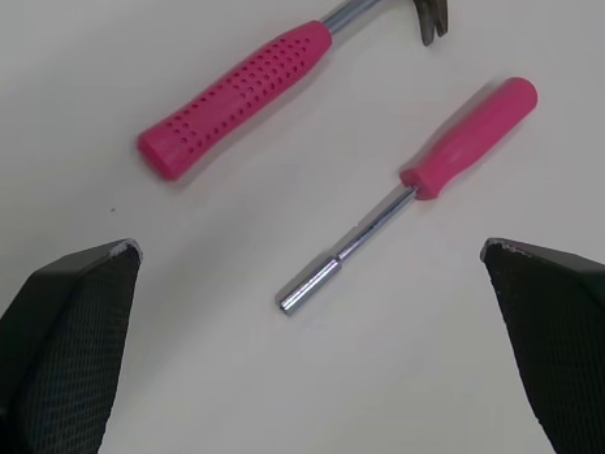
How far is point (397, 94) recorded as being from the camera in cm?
25.7

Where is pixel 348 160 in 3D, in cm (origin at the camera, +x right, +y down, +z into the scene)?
(2.2, -3.2, 24.6)

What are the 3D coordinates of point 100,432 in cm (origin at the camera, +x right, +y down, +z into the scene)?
(-3.2, 3.2, 7.9)

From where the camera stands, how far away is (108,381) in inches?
3.23

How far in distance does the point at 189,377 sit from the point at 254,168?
9.5cm

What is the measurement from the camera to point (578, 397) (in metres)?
0.08

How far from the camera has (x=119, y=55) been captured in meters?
0.21

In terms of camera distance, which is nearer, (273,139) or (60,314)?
(60,314)

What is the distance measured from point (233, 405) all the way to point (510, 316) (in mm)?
154

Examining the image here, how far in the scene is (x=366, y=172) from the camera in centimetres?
24.9

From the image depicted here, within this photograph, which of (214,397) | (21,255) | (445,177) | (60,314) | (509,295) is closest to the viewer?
(60,314)

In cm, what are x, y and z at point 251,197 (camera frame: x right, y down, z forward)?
(-2.3, -1.3, 22.9)

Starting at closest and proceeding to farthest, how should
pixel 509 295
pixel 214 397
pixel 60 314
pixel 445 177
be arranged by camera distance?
1. pixel 60 314
2. pixel 509 295
3. pixel 214 397
4. pixel 445 177

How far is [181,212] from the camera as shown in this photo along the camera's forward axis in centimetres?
21.8

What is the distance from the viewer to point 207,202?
0.22 meters

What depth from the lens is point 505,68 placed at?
281 mm

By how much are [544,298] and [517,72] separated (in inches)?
9.30

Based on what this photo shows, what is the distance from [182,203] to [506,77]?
19.1 cm

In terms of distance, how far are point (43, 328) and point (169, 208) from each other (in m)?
0.16

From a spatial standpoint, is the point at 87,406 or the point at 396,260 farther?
the point at 396,260

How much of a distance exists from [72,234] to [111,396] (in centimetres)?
13.6

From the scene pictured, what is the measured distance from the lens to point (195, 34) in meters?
0.22
